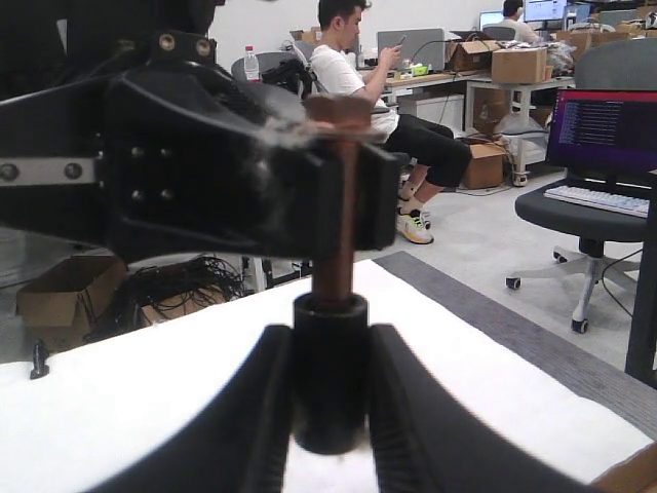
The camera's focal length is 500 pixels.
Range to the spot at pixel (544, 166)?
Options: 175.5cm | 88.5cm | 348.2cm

348.2cm

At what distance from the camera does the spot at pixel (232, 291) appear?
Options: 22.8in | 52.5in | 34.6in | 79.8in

79.8in

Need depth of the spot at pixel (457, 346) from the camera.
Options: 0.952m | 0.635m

0.635m

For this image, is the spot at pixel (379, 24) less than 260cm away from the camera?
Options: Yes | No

No

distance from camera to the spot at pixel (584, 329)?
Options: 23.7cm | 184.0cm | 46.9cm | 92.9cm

184.0cm

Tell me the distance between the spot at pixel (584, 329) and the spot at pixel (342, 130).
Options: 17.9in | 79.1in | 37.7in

79.1in

